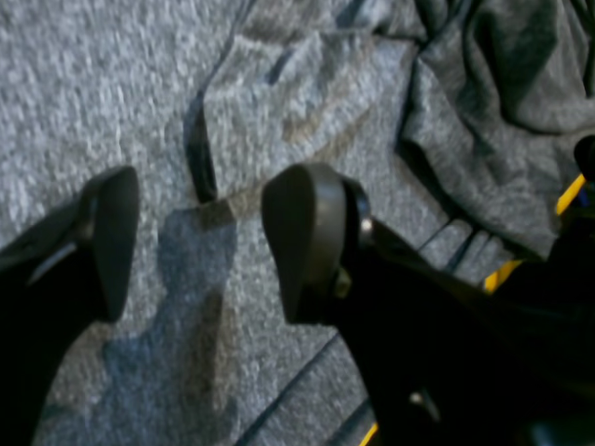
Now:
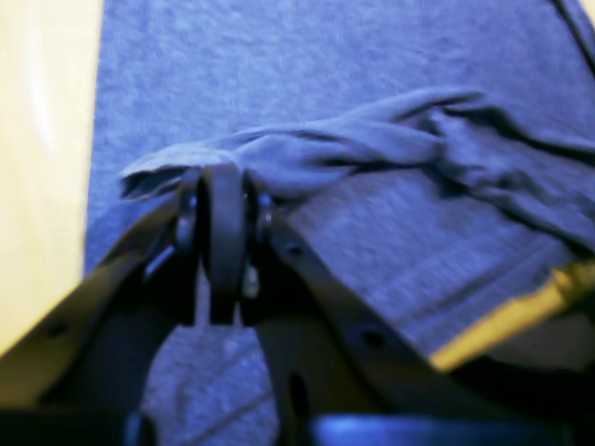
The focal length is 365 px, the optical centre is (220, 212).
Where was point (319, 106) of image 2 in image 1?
[137, 97]
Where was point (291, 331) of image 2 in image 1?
on the gripper
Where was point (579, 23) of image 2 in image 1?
out of view
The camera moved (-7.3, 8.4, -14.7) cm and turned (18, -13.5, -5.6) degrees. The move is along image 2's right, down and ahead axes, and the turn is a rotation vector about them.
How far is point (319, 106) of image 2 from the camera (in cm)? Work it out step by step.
Same point in image 1: (137, 97)
Lens distortion: small
Without the rotation = (137, 97) rotated by (-18, 13.5, 5.6) degrees = (232, 214)
Shift in y = 214 - 106 = 108 px
Pixels from centre = 214 - 212 = 2 px
Depth = (focal length * move down - pixels from centre * move ahead) / shift = (365 * 8.4 - 2 * (-14.7)) / 108 = (3066 - (-29.4)) / 108 = 3095.4 / 108 = 28.7 cm
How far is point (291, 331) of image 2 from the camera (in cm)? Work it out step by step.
Same point in image 1: it moves with the camera, so can't triangulate
Estimated depth: about 8.1 cm
